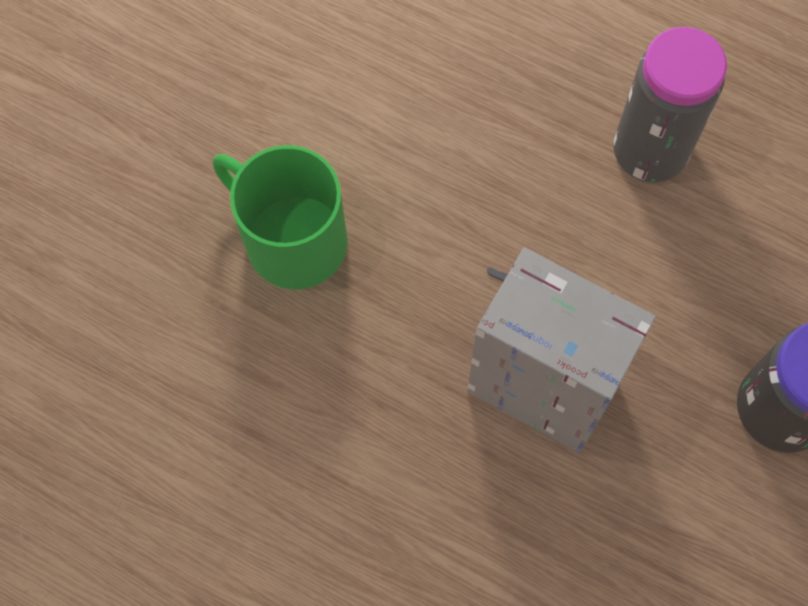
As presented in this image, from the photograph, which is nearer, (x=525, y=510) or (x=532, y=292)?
(x=532, y=292)

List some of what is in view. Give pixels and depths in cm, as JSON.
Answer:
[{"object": "box", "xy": [555, 349], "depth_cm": 81.6}]

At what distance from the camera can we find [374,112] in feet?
3.484

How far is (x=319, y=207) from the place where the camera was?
102.9 centimetres

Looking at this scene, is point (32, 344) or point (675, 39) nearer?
point (675, 39)

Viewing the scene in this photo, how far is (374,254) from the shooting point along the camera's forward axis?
1.019 m

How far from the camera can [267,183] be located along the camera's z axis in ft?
3.256

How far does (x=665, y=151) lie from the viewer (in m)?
0.975

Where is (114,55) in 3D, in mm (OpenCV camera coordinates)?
(-256, -219, 1083)

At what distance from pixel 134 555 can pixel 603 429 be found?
378mm

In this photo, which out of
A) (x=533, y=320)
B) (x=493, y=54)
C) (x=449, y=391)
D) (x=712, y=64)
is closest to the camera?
(x=533, y=320)

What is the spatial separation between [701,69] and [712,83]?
0.043 feet

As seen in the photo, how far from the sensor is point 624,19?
109.0cm

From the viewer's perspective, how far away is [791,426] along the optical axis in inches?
35.07

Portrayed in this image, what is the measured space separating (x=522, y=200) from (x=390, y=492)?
0.272 metres

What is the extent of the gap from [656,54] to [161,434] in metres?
0.481

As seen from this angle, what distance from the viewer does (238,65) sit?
3.537 ft

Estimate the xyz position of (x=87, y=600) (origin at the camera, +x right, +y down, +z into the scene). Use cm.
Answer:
(-24.0, 22.6, 92.9)
